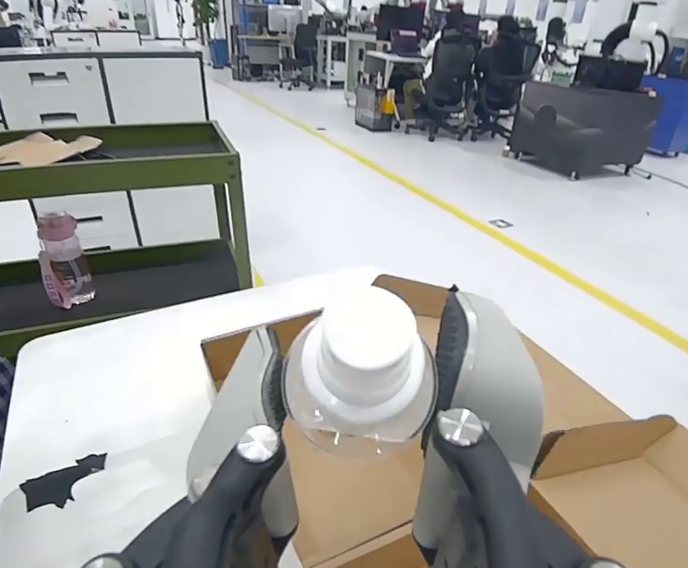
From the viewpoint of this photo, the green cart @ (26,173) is 30.6 inches away.
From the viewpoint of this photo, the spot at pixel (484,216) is 103.8 inches away.
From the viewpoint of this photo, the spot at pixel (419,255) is 86.3 inches away.
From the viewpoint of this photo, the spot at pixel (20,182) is 30.7 inches away.
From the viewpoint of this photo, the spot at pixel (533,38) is 154.0 inches away.
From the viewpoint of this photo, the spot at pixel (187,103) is 70.4 inches away.
